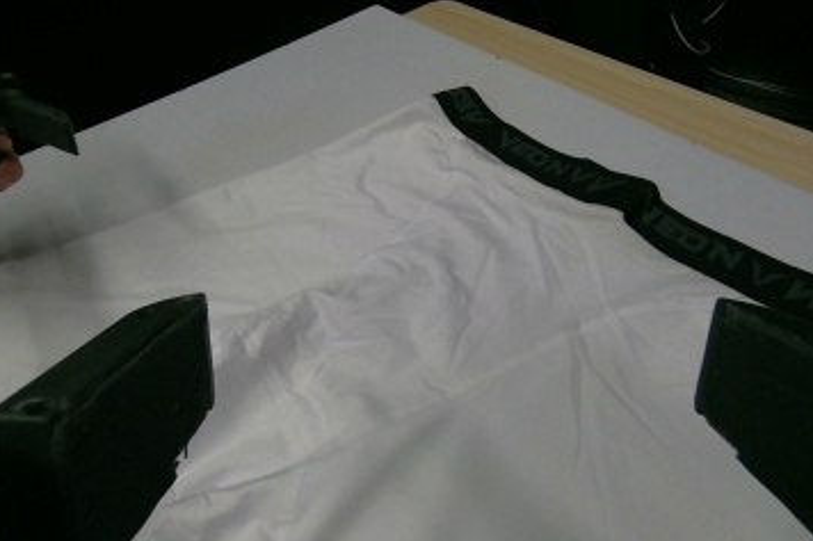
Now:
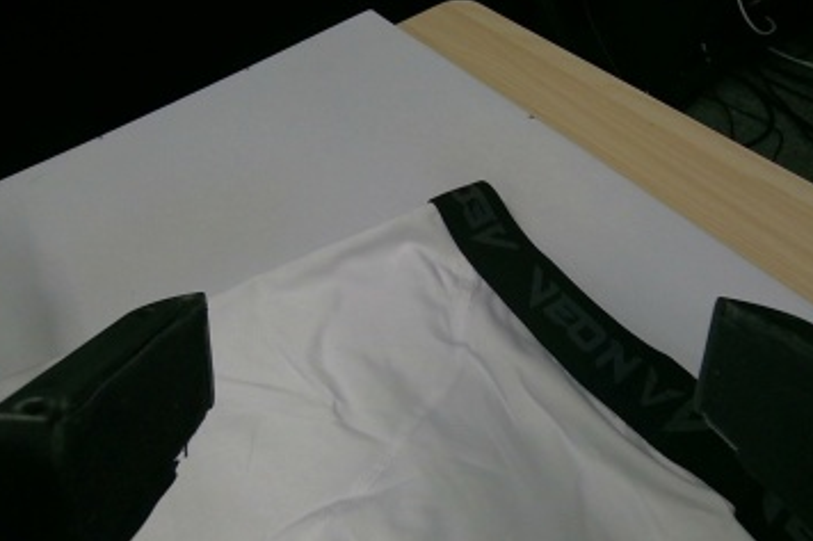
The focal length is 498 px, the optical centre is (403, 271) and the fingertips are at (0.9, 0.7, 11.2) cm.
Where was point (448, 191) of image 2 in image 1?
[443, 90]
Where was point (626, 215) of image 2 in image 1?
[564, 103]
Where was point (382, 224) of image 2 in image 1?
[400, 109]
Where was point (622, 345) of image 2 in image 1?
[560, 161]
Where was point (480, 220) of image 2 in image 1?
[465, 107]
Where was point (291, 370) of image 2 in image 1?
[345, 195]
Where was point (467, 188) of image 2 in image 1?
[456, 89]
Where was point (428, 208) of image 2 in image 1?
[430, 99]
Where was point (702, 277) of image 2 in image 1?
[621, 134]
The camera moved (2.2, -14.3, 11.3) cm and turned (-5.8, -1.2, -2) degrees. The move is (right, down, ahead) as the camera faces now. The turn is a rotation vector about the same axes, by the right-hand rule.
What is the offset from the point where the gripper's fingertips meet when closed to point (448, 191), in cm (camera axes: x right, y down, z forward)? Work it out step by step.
Match in image 1: (443, 90)
Lens distortion: small
With the camera's turn undone = (443, 90) rotated by (5.8, 1.2, 2) degrees = (463, 32)
Disparity in y = 32 - 191 = -159 px
Pixels from centre = 32 - 271 = -239 px
Depth = (focal length * move down - pixels from centre * move ahead) / disparity = (498 * (-14.3) - (-239) * 11.3) / (-159) = (-7121.4 - (-2700.7)) / (-159) = -4420.7 / (-159) = 27.8 cm
Right of the camera = (x - centre x) * depth / focal length = (448 - 403) * 27.8 / 498 = 2.5 cm
Down from the camera = (y - centre y) * depth / focal length = (191 - 271) * 27.8 / 498 = -4.5 cm
Offset = (right, down, depth) - fingertips = (2.5, -4.5, 27.8) - (0.9, 0.7, 11.2) = (1.6, -5.2, 16.6) cm
Between the fingers? no
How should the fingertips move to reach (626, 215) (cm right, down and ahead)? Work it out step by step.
Match in image 1: (564, 103)
Lens distortion: small
With the camera's turn undone = (564, 103) rotated by (5.8, 1.2, 2) degrees = (589, 49)
Disparity in y = 49 - 215 = -166 px
Pixels from centre = 49 - 271 = -222 px
Depth = (focal length * move down - pixels from centre * move ahead) / disparity = (498 * (-14.3) - (-222) * 11.3) / (-166) = (-7121.4 - (-2508.6)) / (-166) = -4612.8 / (-166) = 27.8 cm
Right of the camera = (x - centre x) * depth / focal length = (626 - 403) * 27.8 / 498 = 12.4 cm
Down from the camera = (y - centre y) * depth / focal length = (215 - 271) * 27.8 / 498 = -3.1 cm
Offset = (right, down, depth) - fingertips = (12.4, -3.1, 27.8) - (0.9, 0.7, 11.2) = (11.5, -3.8, 16.6) cm
Between the fingers? no
